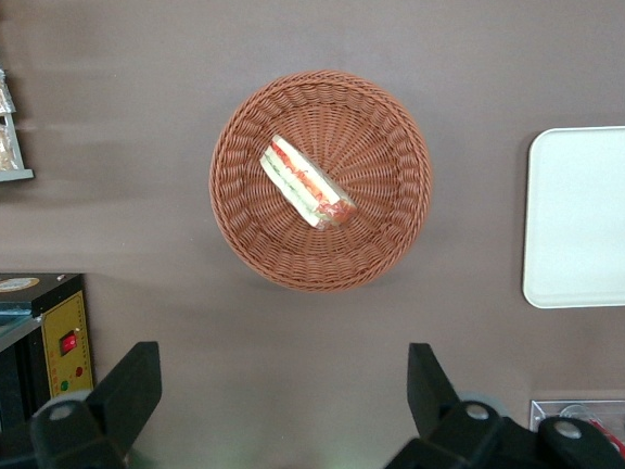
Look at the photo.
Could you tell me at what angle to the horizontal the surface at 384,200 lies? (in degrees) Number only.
7
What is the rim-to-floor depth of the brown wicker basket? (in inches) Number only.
1.7
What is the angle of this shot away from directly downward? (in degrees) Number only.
13
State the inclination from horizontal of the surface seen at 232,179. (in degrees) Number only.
57
